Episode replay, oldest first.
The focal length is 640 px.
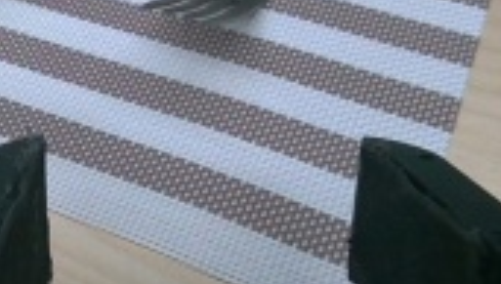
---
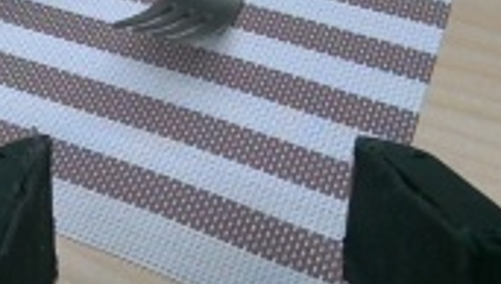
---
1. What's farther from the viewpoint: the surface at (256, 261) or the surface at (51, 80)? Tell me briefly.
That would be the surface at (51, 80).
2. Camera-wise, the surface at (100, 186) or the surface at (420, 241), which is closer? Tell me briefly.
The surface at (420, 241), it seems.
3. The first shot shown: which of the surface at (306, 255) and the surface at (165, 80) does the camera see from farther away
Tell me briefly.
The surface at (165, 80) is the more distant one.
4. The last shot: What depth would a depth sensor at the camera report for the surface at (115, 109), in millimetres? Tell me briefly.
About 180 millimetres.
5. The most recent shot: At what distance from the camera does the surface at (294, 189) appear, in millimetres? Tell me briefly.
Estimated at 170 millimetres.
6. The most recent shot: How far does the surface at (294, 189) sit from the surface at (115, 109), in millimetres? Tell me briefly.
The distance is about 55 millimetres.
